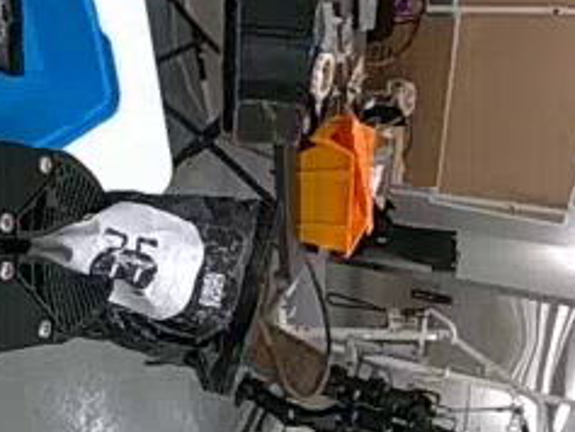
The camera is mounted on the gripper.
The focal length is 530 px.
(1) Checking: how far is pixel (304, 372) from my camera right now, in m?
Solution: 2.09 metres
(2) Tell me the distance from the viewpoint to pixel (433, 316). Use m.
Solution: 3.54 metres
(3) Of pixel (517, 355) and pixel (534, 166), which lies nearer to the camera?
Solution: Pixel (534, 166)
(4) I need the depth offset of pixel (488, 124) relative to pixel (277, 338), please. Use m.
Solution: 1.17 metres
(5) Depth to pixel (386, 418), please. Use m.
Solution: 2.95 metres
